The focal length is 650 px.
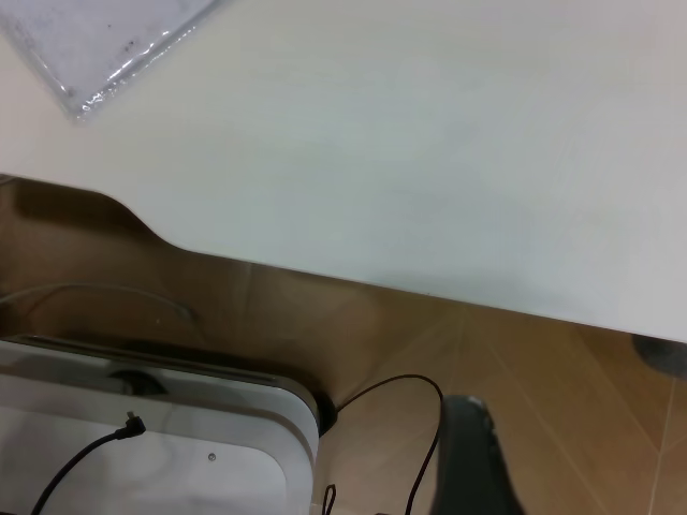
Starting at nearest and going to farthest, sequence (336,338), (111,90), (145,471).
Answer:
1. (111,90)
2. (145,471)
3. (336,338)

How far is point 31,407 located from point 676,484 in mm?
1069

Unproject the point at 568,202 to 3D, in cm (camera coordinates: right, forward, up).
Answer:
(14.2, 40.4, 3.7)

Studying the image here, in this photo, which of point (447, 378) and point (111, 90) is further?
point (447, 378)

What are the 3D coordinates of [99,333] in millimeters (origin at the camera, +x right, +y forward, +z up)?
(-412, 1137, -121)

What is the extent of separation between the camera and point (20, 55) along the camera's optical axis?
39.7 cm

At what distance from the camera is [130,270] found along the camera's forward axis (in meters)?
1.13

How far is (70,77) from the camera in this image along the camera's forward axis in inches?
15.65

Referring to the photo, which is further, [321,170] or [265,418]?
[265,418]

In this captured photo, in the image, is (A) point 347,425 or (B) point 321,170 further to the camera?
(A) point 347,425

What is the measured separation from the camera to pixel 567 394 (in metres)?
1.16

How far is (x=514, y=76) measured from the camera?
0.40 metres

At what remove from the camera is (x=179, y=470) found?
75.4 cm

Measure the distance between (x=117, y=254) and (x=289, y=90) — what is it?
0.81m

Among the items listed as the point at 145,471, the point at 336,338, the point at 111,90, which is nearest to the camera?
the point at 111,90

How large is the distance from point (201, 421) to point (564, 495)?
724mm

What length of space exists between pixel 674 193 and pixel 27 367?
787mm

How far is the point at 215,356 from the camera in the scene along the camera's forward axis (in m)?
1.14

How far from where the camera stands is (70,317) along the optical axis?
113.7 centimetres

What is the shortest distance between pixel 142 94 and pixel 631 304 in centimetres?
32.6

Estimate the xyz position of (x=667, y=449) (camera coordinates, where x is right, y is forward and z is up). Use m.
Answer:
(0.585, 1.171, -0.331)

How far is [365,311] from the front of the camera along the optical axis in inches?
44.98

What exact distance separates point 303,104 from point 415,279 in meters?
0.13
